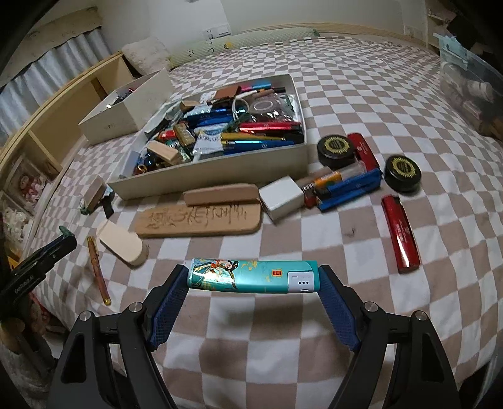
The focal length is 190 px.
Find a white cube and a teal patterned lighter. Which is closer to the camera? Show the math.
White cube: at (283, 201), depth ≈ 18.6 cm
Teal patterned lighter: at (253, 276), depth ≈ 10.3 cm
Depths: 10.3 < 18.6
Closer to the camera: teal patterned lighter
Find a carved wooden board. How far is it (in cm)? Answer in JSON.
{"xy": [201, 221], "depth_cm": 20.8}
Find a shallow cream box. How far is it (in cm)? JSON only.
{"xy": [219, 176], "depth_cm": 22.3}
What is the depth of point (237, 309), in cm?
14.8
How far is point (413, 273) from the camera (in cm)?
12.2
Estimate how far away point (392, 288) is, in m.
0.123
